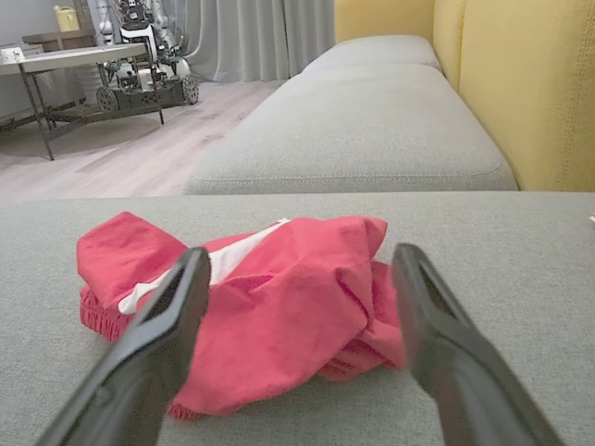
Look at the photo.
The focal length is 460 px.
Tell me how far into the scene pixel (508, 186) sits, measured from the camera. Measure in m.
Roughly 0.722 m

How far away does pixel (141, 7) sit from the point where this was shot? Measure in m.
Roughly 2.930 m

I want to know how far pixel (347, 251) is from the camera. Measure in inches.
Roughly 10.1 in

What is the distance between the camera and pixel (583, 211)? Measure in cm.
Roughly 45.2 cm

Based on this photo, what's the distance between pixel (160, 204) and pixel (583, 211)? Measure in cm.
Roughly 47.7 cm

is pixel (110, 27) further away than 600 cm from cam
No

